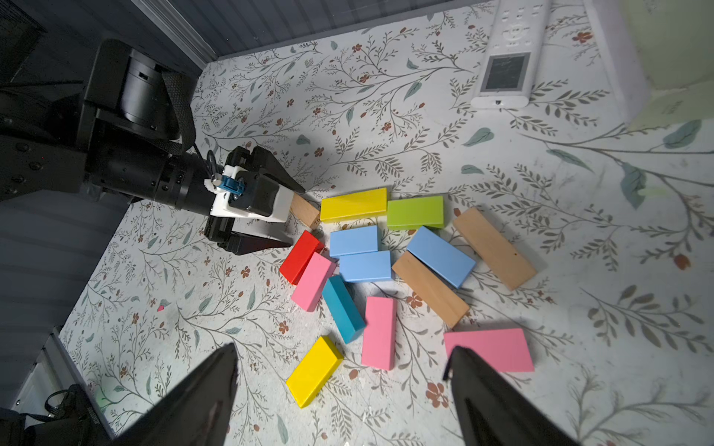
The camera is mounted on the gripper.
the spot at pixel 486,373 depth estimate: 8 cm
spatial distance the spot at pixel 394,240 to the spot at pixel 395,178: 8 cm
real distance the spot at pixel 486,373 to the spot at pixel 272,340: 29 cm
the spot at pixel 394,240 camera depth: 29 cm
